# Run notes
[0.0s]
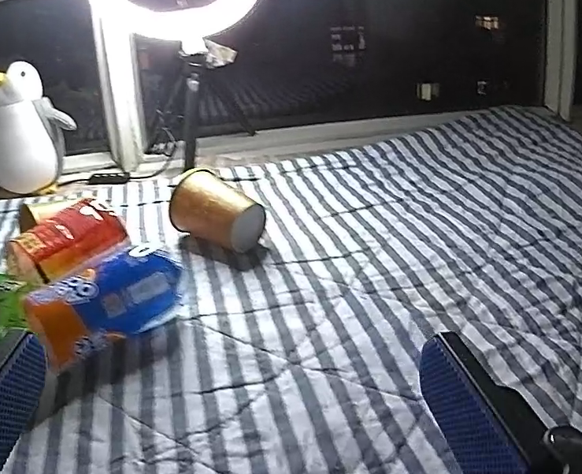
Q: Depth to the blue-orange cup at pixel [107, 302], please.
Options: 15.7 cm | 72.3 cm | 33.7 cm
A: 33.7 cm
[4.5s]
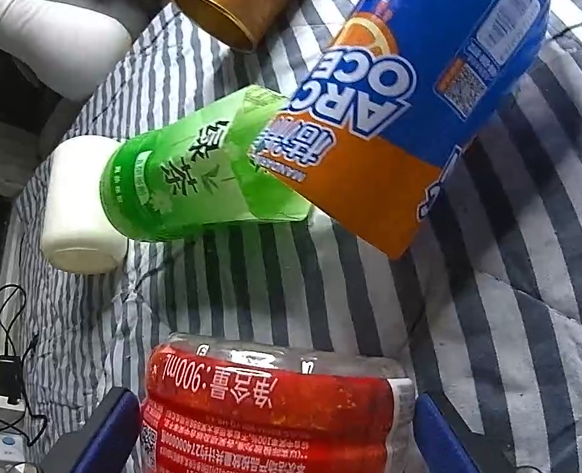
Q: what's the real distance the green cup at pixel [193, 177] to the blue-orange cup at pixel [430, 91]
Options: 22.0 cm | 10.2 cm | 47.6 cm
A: 10.2 cm
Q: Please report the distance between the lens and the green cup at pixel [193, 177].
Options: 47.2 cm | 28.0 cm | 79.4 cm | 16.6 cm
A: 16.6 cm
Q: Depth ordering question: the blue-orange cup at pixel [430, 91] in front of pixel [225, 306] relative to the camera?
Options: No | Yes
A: Yes
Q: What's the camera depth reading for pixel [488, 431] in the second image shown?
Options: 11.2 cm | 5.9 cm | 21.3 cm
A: 11.2 cm
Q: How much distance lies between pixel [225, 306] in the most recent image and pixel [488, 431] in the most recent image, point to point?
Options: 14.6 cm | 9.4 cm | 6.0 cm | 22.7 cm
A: 14.6 cm
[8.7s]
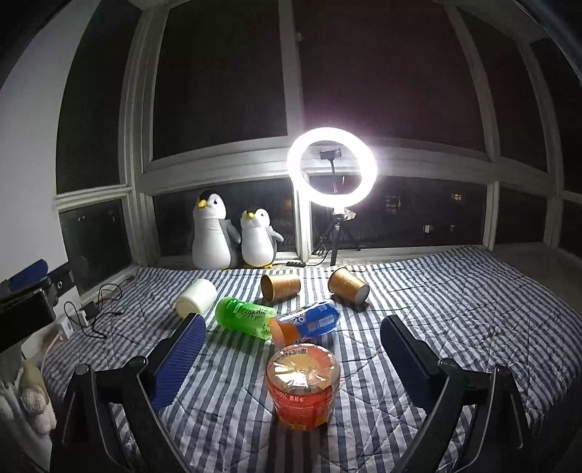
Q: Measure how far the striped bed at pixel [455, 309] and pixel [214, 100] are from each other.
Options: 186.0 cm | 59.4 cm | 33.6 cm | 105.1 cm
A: 105.1 cm
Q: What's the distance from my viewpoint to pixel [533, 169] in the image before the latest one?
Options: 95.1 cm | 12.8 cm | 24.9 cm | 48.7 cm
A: 12.8 cm
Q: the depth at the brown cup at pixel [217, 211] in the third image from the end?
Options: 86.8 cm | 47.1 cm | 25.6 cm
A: 47.1 cm
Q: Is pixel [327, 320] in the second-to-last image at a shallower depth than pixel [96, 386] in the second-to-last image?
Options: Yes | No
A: Yes
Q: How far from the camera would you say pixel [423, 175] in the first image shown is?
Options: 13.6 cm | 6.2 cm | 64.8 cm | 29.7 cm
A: 64.8 cm
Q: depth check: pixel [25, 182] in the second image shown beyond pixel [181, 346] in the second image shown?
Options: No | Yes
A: Yes
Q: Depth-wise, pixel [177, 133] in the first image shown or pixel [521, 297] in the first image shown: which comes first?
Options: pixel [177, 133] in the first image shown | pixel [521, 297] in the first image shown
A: pixel [521, 297] in the first image shown
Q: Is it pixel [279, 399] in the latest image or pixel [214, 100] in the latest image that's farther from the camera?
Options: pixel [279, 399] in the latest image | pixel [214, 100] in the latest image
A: pixel [214, 100] in the latest image
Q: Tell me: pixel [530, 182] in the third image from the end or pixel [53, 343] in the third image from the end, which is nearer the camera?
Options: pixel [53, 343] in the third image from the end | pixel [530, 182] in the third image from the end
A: pixel [53, 343] in the third image from the end
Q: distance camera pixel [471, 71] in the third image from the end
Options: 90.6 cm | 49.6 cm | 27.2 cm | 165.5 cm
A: 90.6 cm
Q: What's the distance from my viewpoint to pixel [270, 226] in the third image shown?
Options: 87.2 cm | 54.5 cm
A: 87.2 cm
